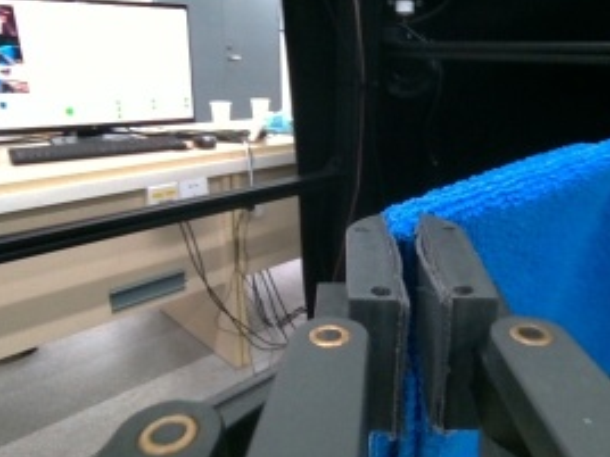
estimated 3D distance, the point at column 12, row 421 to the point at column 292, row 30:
4.4 ft
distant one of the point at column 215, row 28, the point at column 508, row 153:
the point at column 215, row 28
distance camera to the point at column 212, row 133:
5.4 ft
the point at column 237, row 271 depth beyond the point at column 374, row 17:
1.2 ft
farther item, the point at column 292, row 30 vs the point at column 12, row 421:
the point at column 12, row 421
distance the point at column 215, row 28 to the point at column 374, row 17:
11.6 ft
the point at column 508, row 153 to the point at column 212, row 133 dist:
3.1 ft
